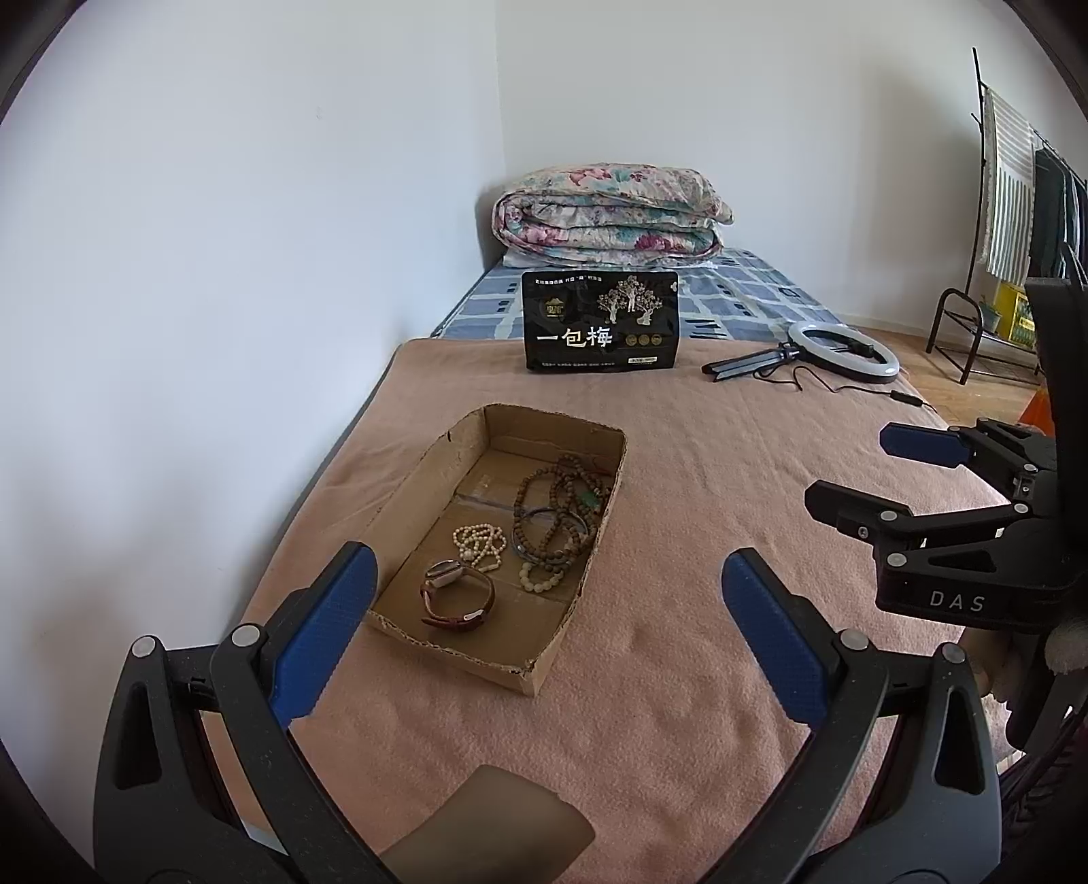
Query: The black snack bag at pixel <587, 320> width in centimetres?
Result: 15.0 centimetres
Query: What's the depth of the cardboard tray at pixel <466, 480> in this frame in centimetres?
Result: 43.7 centimetres
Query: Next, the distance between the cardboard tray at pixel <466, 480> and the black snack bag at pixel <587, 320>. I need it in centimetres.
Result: 30.5 centimetres
